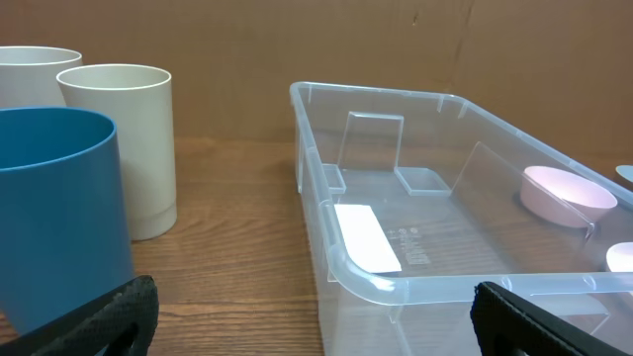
Operator: In a straight line, how far is the container seen at (425, 228) from the fingertips? Report lengths in centimetres.
Robot: About 34 cm.
Operator: Which direction, left or right, aligns the end effector with the blue cup?
Robot: Left.
Operator: the depth at the blue cup? Report lengths in centimetres.
Robot: About 19 cm.
